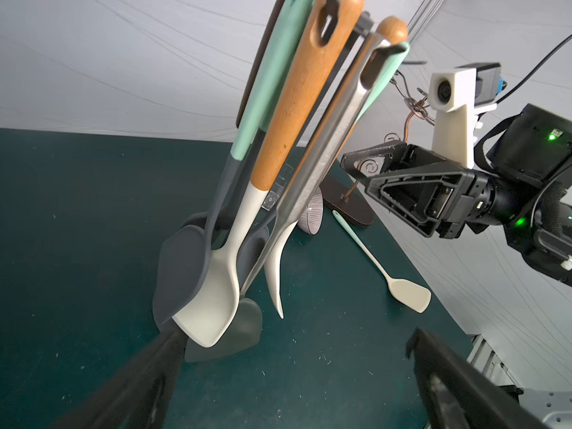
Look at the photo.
Judging by eye, the point at (434, 406) is eight centimetres from the camera.
Judging by eye, the point at (286, 122) is fourteen centimetres from the camera.
Judging by eye, the point at (42, 176) is forty centimetres from the camera.
Judging by eye, the point at (363, 271) is fifty-nine centimetres from the camera.
